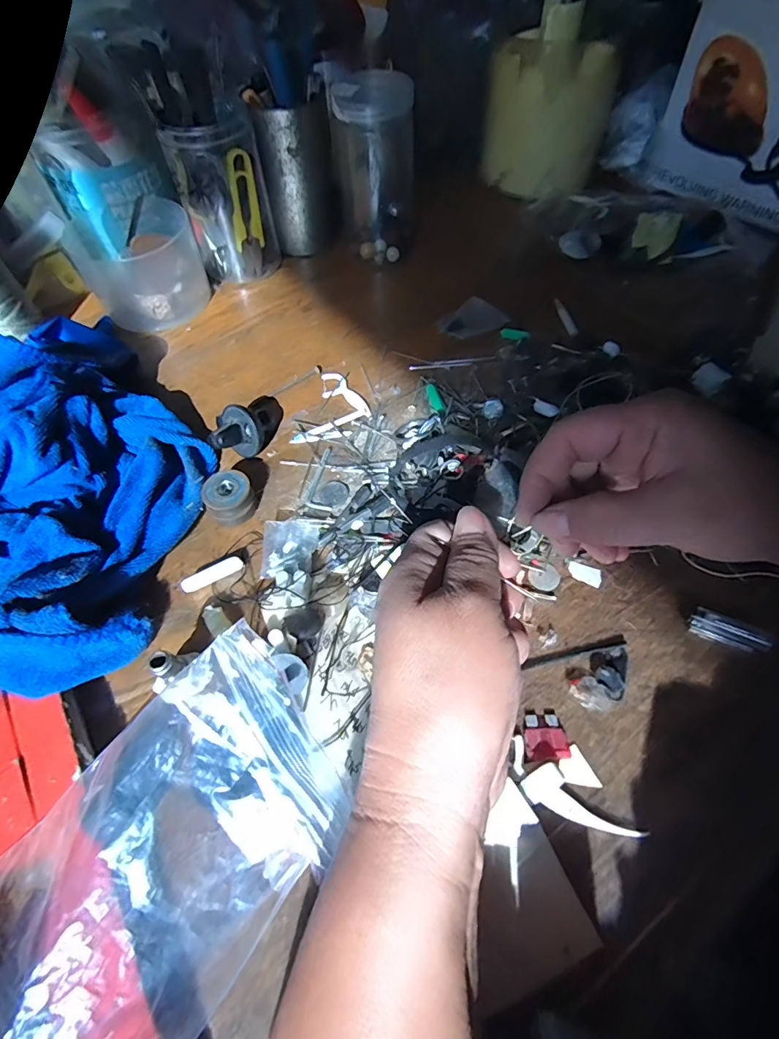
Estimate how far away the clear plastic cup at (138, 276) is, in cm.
40.7
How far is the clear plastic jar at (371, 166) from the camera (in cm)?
41.0
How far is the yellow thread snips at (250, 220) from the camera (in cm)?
40.1
